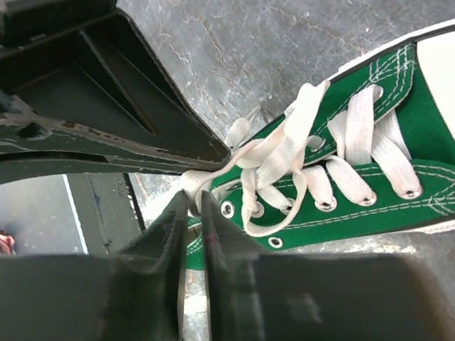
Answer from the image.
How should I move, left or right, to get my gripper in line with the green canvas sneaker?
Right
